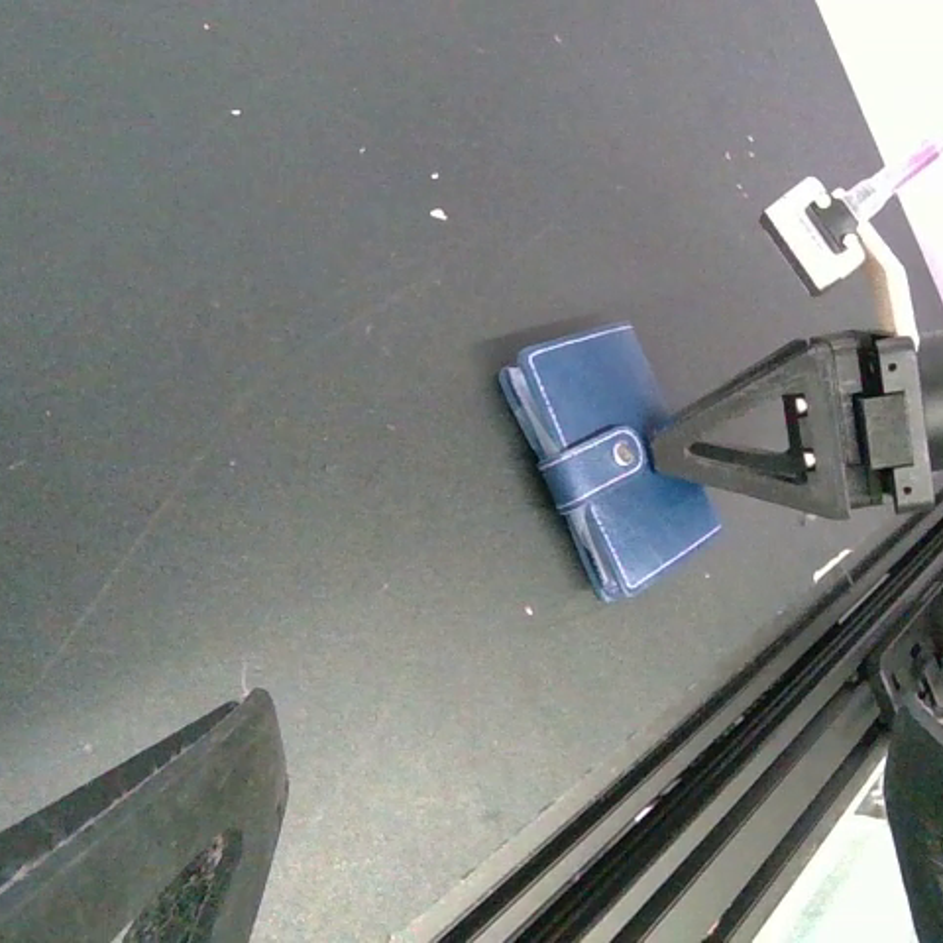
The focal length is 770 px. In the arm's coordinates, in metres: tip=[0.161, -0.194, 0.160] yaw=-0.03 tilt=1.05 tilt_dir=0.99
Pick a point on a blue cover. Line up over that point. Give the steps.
Blue cover: at (586, 401)
Going straight down, the gripper lands at: (201, 763)
Error right in the picture ≈ 0.113 m
Error up in the picture ≈ 0.136 m
Picture right, in the arm's axes = (cos(yaw), sin(yaw)) = (cos(-0.03), sin(-0.03)) = (1.000, -0.030)
Picture up, in the arm's axes = (-sin(yaw), cos(yaw)) = (0.030, 1.000)
Move = error right × picture right + error up × picture up = 0.113 × (1.000, -0.030) + 0.136 × (0.030, 1.000) = (0.117, 0.133) m
New position = tip + move = (0.161, -0.194) + (0.117, 0.133) = (0.278, -0.061) m
Length of the move = √(0.117² + 0.133²) = 0.177 m
Lined up before moving (within 0.02 m)? 0.177 ≥ 0.02, so no
